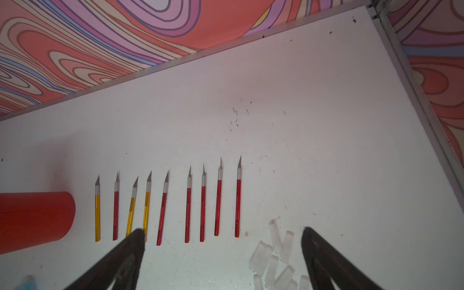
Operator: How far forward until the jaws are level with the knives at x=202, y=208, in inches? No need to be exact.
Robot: 7in.
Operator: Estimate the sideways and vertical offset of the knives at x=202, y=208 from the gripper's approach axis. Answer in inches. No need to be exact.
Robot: Left by 2in, down by 6in.
